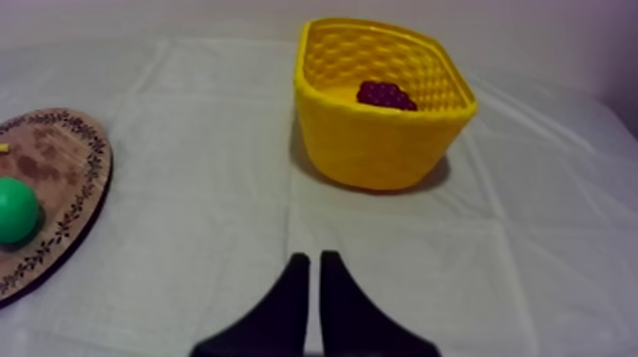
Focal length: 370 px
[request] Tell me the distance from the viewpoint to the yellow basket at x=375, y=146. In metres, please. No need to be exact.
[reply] approx. 0.32 m
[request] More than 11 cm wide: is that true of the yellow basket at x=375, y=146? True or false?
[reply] true
